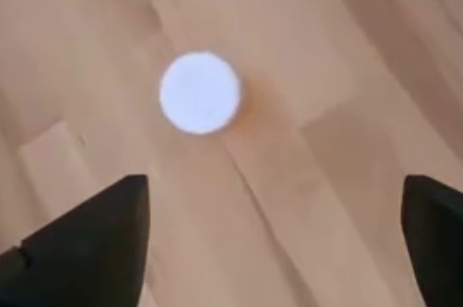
Operator: Does the white-capped orange bottle fit in 19 mm of space side to side? Answer yes or no.
Robot: No.
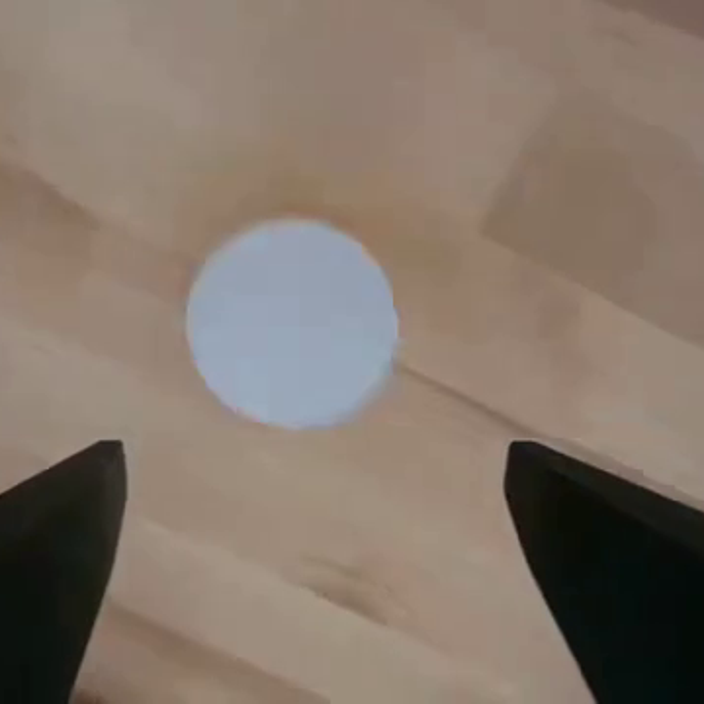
Operator: Does the white cap fit in 110 mm of space side to side? Answer yes or no.
Robot: Yes.
